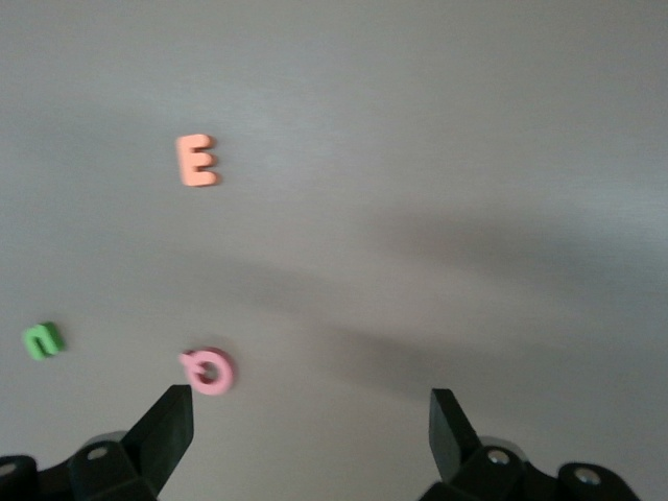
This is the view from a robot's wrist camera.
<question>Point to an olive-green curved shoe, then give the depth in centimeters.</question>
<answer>not in the image</answer>
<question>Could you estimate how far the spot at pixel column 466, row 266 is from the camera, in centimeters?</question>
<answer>24.5</answer>
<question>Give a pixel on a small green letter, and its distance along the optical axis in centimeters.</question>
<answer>column 42, row 340, 30.5 cm</answer>
